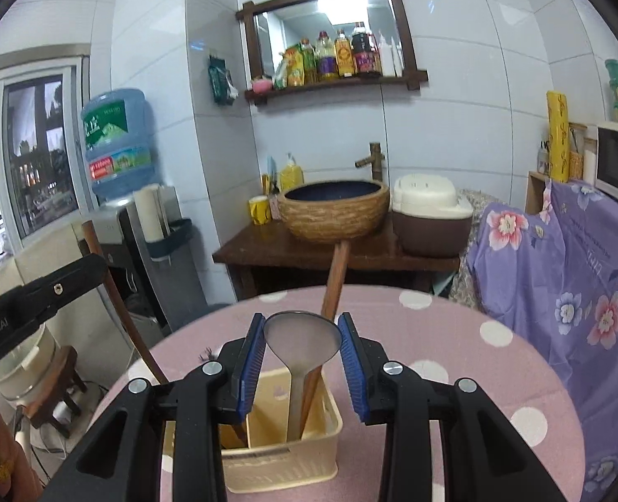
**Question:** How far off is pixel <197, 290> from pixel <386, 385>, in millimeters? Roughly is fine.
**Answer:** Looks like 1070 mm.

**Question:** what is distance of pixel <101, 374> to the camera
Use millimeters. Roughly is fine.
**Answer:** Looks like 732 mm.

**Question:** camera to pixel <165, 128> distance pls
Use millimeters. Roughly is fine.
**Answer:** Roughly 748 mm from the viewpoint.

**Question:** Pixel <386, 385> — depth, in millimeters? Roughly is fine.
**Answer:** The camera is 70 mm from pixel <386, 385>.

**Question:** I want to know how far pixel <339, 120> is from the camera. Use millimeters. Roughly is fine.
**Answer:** Roughly 969 mm from the viewpoint.

